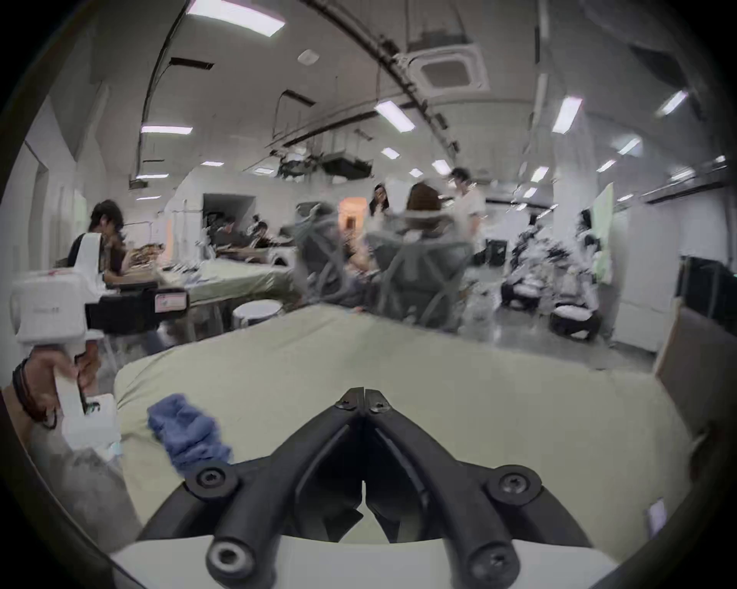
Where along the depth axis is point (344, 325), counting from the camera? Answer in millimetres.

Approx. 1017 mm.

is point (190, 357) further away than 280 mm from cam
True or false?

True.

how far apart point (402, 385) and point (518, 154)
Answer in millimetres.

Approx. 8236 mm.

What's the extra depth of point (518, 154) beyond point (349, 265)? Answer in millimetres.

Approx. 3580 mm.

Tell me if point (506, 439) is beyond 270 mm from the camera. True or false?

True.

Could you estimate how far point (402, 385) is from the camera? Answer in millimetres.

Approx. 597 mm.

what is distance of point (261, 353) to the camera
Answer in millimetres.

Approx. 724 mm.

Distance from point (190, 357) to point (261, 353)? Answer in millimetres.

Approx. 289 mm.

